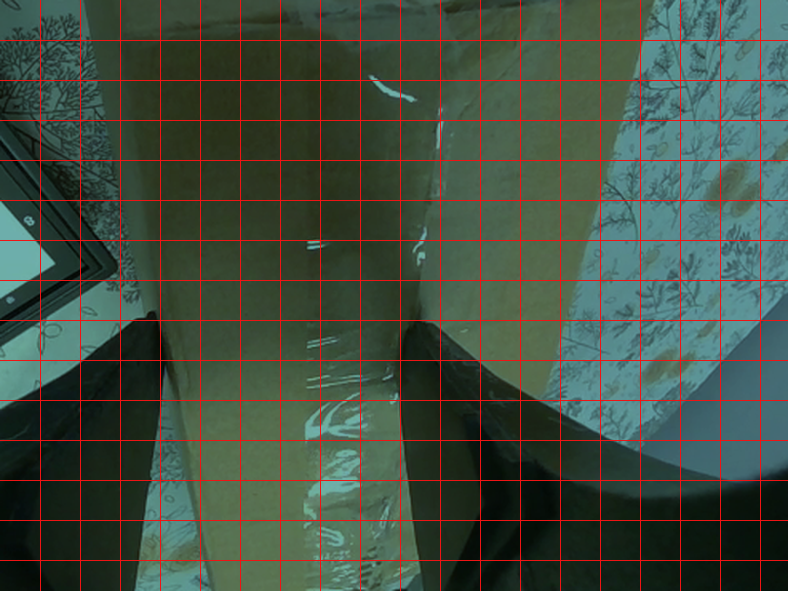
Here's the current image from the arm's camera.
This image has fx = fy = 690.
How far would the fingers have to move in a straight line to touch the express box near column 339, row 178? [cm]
4.7
